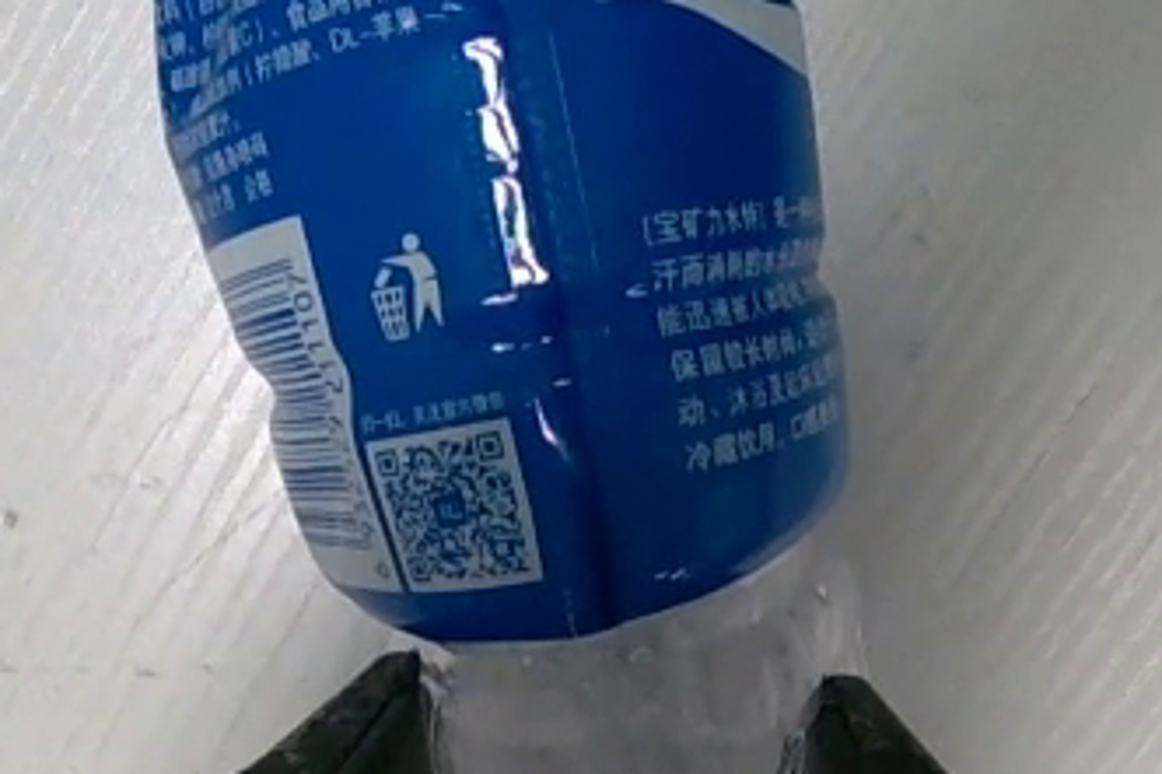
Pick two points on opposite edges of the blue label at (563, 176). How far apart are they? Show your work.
Physical size ≈ 5.3 cm
Edge pixels: (203, 237), (814, 135)
Size in pixels = √((814 - 203)² + (237 - 135)²) = 619 px
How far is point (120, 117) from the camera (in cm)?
16.7
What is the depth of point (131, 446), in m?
0.174
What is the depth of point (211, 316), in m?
0.171
